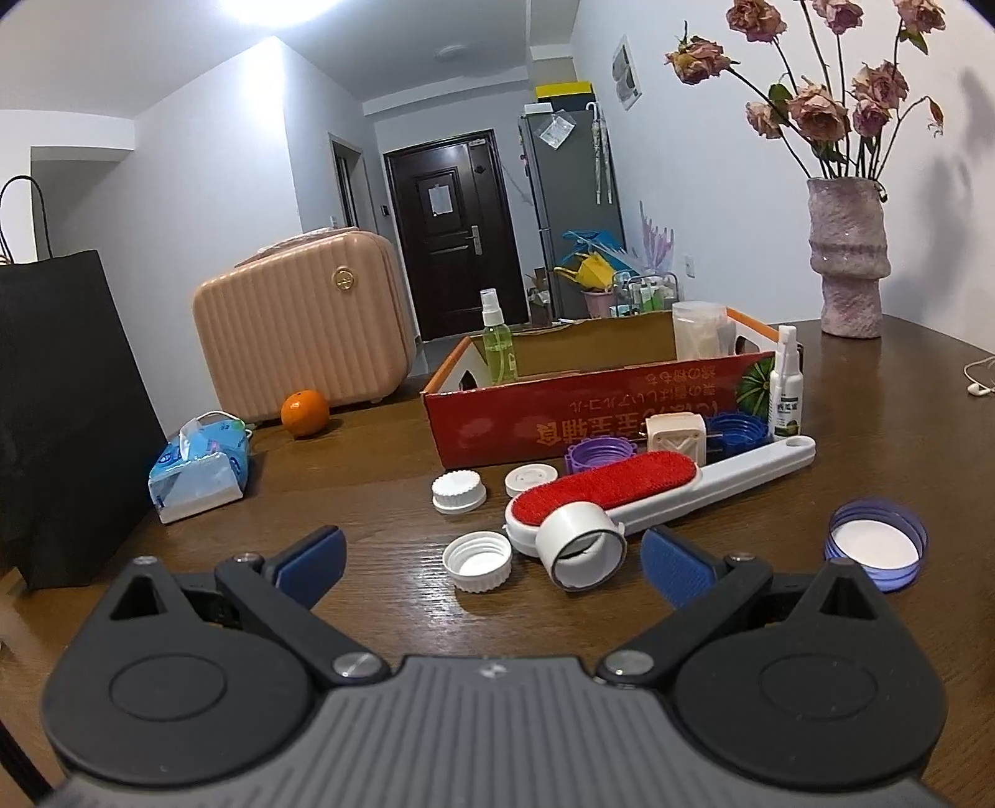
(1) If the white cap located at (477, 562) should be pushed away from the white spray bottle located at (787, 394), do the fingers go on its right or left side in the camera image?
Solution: right
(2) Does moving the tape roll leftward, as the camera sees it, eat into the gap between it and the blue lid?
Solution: no
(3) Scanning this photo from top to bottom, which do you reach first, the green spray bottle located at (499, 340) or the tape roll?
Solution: the green spray bottle
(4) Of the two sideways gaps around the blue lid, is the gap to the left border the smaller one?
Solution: no
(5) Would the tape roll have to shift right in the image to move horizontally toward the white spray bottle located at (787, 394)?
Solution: yes
